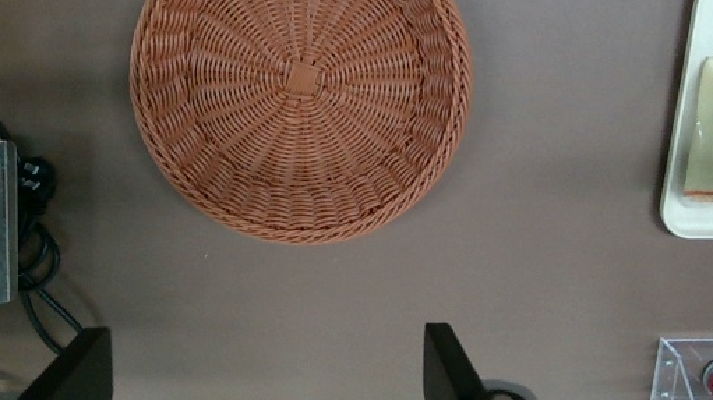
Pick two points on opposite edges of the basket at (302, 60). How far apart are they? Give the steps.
Real size ≈ 28.9 cm
Opposite edges: (131, 74), (470, 74)
Apparent size = 470 − 131 = 339 px
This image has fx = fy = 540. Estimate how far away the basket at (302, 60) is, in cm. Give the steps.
Depth = focal length × real size / apparent size = 540 × 28.9 / 339 = 46.0 cm
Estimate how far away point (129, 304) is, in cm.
56.9
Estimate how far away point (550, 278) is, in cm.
56.7
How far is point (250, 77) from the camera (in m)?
0.503
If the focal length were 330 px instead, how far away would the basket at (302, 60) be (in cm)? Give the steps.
Depth = focal length × real size / apparent size = 330 × 28.9 / 339 = 28.1 cm
